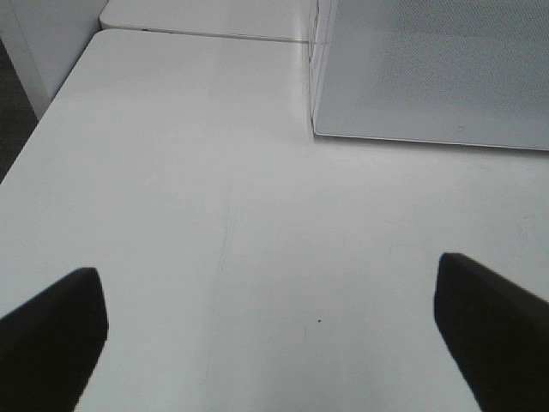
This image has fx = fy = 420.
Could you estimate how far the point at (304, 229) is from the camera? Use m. 0.449
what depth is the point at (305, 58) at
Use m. 0.679
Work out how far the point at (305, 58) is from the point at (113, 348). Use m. 0.504
